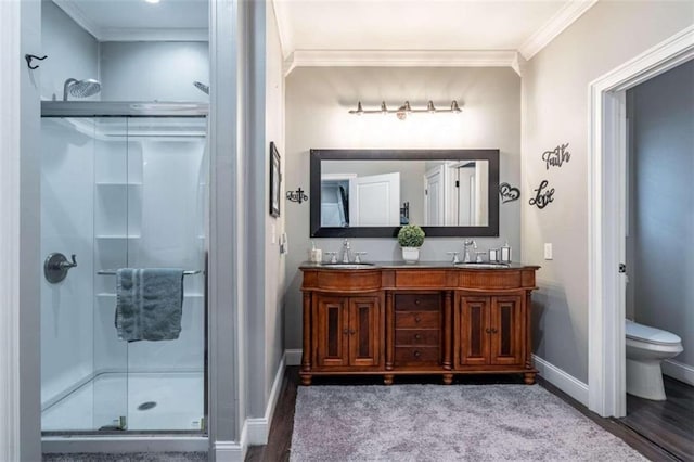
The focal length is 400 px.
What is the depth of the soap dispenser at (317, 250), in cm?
337.4
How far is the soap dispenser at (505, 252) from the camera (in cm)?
333.7
